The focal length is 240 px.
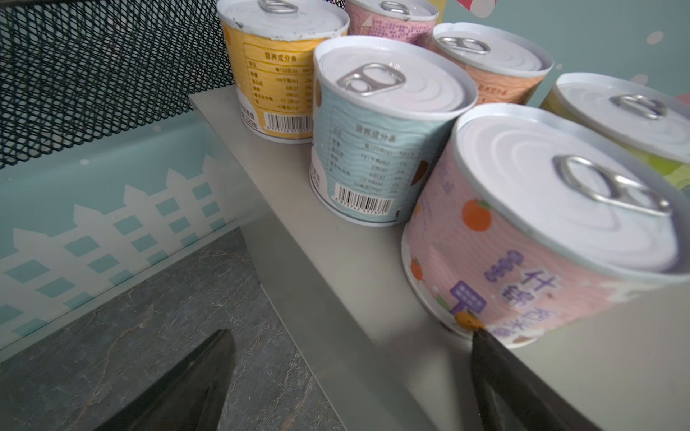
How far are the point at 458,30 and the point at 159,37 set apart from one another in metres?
0.209

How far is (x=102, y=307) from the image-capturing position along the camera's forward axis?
40.4 centimetres

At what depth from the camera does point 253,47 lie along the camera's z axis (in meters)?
0.125

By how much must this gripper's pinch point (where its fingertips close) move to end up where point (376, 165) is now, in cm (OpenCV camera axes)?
(1.2, -6.8, 0.8)

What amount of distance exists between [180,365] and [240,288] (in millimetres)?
416

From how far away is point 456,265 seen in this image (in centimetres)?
8.8

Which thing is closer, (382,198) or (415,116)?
(415,116)

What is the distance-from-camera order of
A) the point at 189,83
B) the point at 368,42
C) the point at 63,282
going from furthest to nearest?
the point at 63,282
the point at 189,83
the point at 368,42

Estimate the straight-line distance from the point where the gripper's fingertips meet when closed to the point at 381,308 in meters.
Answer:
0.021

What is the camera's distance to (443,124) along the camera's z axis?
0.301ft

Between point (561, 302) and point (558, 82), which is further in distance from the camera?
point (558, 82)

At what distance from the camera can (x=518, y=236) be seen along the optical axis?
0.066 m

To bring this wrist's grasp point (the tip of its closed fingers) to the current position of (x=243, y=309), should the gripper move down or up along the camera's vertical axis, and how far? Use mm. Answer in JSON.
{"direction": "down", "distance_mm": 118}

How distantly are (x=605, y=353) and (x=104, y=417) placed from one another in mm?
534

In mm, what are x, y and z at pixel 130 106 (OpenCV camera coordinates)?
(-166, -71, 182)

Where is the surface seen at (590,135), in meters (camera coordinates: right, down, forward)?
(0.097, -0.027, 0.097)

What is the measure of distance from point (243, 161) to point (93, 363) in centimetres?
44.8

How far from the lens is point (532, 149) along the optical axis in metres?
0.087

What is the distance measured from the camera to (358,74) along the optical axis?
0.102 metres

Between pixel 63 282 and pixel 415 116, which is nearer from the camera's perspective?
pixel 415 116

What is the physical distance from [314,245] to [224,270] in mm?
424

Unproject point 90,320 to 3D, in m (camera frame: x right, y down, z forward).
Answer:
(-0.420, 0.171, 0.389)

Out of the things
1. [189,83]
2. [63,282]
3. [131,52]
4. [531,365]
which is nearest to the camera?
[531,365]

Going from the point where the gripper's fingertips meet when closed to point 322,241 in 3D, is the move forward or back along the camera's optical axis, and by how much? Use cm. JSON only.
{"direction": "forward", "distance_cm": 2.9}

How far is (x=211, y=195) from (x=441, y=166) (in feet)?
1.660

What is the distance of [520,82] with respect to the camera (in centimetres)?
13.4

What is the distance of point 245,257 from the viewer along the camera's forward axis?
19.14 inches
